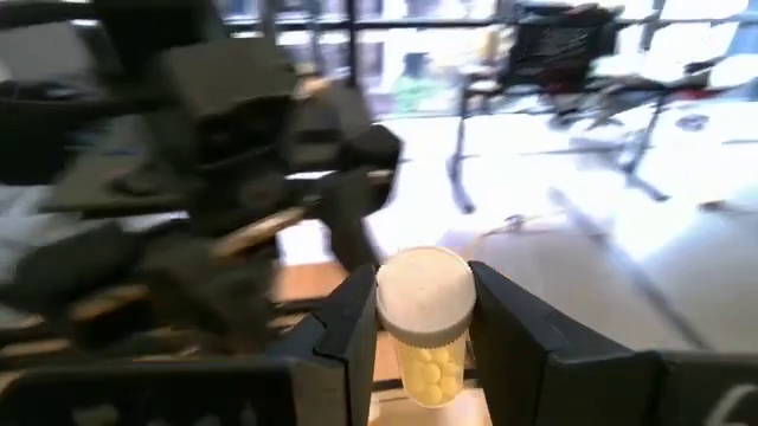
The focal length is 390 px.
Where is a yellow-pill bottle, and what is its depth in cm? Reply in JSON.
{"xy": [424, 277], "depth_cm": 9.7}
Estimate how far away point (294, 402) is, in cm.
3.6
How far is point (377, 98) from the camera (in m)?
3.668
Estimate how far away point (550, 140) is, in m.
3.383
